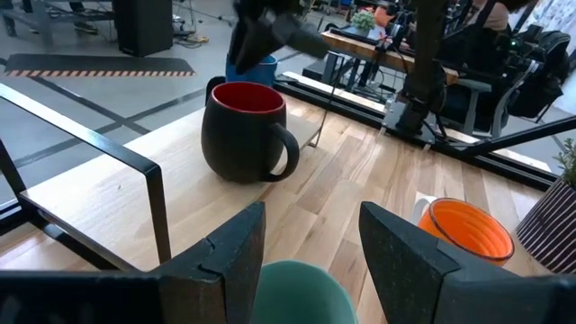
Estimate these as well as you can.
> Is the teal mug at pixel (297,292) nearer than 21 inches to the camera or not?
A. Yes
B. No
A
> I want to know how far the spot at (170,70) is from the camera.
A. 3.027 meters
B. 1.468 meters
A
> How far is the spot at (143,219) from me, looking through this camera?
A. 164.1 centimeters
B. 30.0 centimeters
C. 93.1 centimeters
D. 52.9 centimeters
B
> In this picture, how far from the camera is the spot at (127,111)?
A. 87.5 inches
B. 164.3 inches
A
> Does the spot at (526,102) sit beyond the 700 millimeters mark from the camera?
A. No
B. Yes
B
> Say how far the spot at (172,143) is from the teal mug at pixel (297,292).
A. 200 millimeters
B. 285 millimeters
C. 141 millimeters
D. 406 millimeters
B
